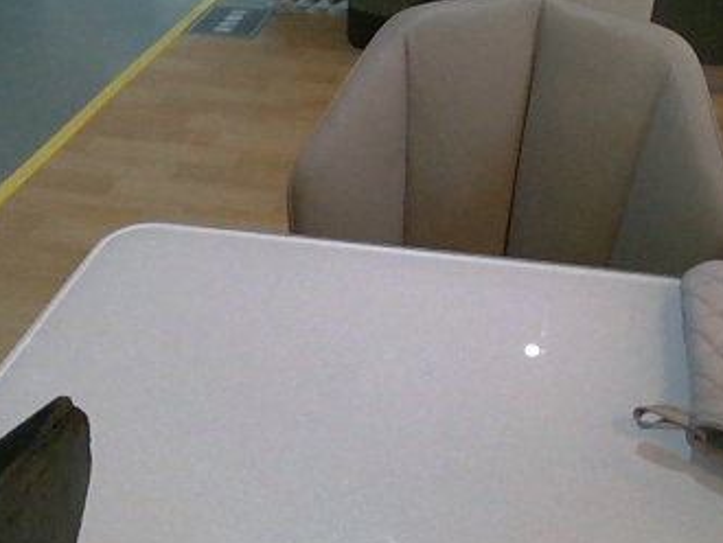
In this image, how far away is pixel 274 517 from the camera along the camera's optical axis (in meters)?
0.544

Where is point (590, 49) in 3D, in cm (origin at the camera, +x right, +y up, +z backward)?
(22.2, 21.6, -84.1)

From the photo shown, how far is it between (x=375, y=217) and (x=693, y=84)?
337 millimetres

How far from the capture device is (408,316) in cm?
73.9

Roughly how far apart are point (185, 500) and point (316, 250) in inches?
13.03

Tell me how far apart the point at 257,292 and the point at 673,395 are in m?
0.350

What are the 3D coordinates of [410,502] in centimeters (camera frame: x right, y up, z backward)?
(3.1, -14.6, -55.6)

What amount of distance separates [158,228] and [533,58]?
40.4cm

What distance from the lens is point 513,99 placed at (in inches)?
34.11

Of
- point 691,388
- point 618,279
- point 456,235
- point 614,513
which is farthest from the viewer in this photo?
point 456,235

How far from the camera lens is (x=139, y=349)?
68.9cm

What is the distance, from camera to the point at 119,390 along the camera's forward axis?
0.645 m

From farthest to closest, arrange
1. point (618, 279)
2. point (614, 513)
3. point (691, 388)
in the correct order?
point (618, 279)
point (691, 388)
point (614, 513)

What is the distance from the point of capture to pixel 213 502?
0.554m

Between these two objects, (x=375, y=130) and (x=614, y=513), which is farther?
(x=375, y=130)

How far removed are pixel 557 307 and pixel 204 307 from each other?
300 mm

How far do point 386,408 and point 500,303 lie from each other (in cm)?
17.7

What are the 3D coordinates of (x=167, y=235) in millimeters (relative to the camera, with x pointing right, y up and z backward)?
(-187, 35, -845)

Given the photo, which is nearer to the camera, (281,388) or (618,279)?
(281,388)

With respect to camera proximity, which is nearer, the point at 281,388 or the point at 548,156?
the point at 281,388

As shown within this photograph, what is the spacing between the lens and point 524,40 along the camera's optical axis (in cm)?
85.0

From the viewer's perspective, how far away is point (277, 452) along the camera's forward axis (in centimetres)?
59.4

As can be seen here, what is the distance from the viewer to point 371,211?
2.902 feet
